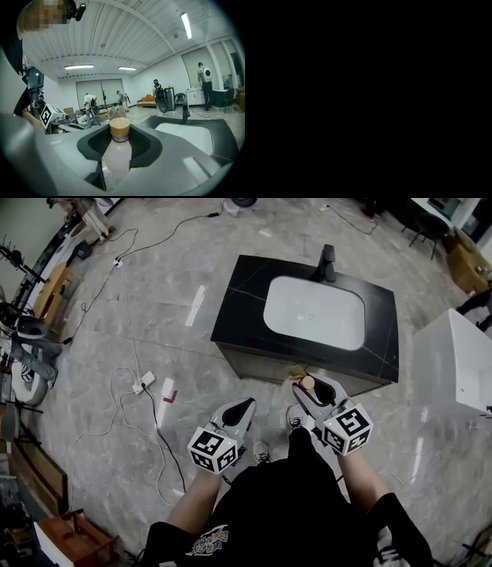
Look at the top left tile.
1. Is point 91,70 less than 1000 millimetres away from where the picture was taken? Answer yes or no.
No.
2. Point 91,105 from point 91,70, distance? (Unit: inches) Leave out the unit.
82.5
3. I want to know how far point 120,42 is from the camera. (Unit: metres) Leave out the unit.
1.551
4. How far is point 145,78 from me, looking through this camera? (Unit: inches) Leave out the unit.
155.6
